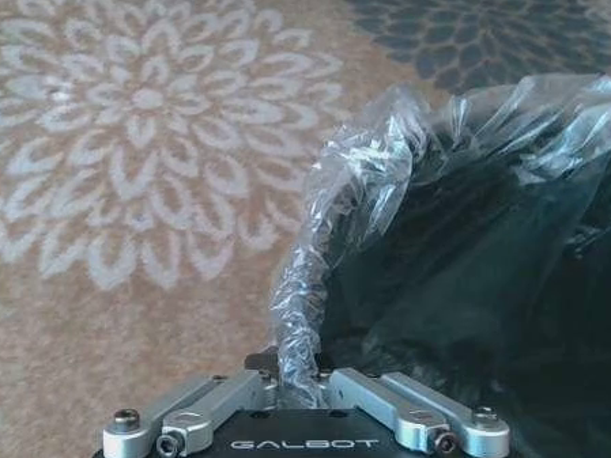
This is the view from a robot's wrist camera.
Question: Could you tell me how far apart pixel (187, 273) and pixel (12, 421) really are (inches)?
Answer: 6.7 in.

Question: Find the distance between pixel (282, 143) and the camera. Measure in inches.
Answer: 21.8 in.

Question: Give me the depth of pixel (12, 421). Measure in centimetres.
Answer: 35.6 cm.

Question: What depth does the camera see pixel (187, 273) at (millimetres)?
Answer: 449 mm.

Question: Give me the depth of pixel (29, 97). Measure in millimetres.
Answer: 519 mm.

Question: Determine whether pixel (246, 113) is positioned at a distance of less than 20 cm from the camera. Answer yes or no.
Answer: No.

